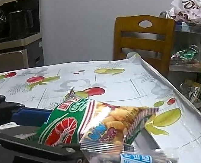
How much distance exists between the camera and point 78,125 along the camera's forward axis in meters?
0.21

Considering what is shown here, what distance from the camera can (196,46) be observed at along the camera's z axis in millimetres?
1429

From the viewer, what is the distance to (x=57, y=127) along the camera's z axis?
0.711 ft

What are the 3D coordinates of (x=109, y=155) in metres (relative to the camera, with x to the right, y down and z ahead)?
(0.005, 0.046, 0.137)

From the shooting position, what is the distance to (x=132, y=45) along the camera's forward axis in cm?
148.4

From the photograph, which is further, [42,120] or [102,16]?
[102,16]

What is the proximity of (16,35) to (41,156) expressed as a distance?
1376 millimetres

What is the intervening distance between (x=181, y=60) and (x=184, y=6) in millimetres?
354

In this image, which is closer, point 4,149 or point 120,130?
point 4,149

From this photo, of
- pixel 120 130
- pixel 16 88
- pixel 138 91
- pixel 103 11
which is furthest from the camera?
pixel 103 11

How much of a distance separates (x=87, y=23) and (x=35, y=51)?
0.40m

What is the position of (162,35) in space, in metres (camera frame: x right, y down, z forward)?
(0.376, -0.299, 1.345)

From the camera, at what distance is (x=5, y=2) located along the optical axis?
134.4cm

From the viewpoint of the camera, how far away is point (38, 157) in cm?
13.2

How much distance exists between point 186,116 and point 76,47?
52.69 inches

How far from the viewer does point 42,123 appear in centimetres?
23.4

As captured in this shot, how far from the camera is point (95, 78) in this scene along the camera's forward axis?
24.05 inches
